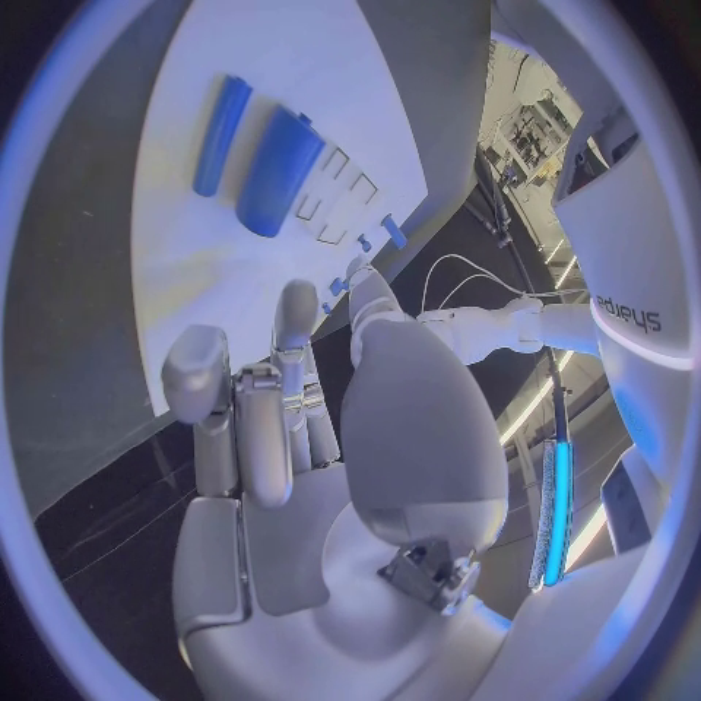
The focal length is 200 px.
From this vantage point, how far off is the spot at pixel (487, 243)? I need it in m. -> 0.600 m.
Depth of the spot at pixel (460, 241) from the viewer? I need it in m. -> Roughly 0.645 m from the viewpoint.
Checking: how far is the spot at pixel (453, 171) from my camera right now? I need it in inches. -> It's about 11.9 in away.
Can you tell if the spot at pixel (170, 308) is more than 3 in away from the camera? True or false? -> true
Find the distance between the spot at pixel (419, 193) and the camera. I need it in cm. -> Estimated at 28.8 cm.
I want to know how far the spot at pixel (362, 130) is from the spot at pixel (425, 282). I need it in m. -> Just about 0.705 m.
